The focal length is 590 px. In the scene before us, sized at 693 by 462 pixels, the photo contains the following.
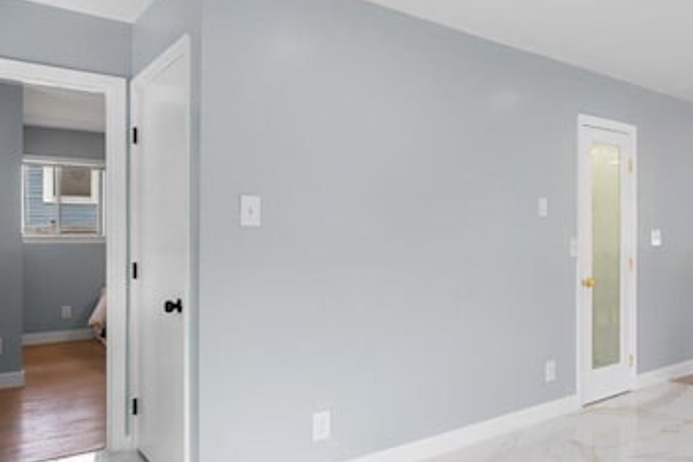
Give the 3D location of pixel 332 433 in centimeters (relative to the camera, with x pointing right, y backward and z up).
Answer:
(-5, -285, -97)

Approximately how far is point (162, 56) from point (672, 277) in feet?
13.5

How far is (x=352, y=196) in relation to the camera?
2928 millimetres

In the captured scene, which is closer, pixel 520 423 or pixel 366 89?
pixel 366 89

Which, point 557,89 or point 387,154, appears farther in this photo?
point 557,89

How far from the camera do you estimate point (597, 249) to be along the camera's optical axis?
405 cm

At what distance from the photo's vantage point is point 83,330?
23.9 ft

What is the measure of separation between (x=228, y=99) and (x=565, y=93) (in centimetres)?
237

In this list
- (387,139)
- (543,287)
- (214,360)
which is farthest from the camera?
(543,287)

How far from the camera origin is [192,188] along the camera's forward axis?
263 cm

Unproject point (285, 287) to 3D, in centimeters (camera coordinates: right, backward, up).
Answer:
(-26, -275, -26)

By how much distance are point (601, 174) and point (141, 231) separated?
3070 millimetres

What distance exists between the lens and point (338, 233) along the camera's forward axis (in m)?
2.89

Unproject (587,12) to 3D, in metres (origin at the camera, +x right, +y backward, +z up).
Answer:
(1.29, -2.98, 1.18)

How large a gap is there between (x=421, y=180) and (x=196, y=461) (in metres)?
1.70

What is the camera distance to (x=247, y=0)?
2687 millimetres

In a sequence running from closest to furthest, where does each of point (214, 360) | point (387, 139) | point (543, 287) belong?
point (214, 360)
point (387, 139)
point (543, 287)

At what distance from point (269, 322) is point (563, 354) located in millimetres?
2142

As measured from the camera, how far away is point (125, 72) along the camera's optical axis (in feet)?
11.7

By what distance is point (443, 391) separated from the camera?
3.23 metres

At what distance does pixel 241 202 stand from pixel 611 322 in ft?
9.69

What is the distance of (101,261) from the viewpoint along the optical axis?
7.40 m

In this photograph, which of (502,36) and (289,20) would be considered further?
(502,36)
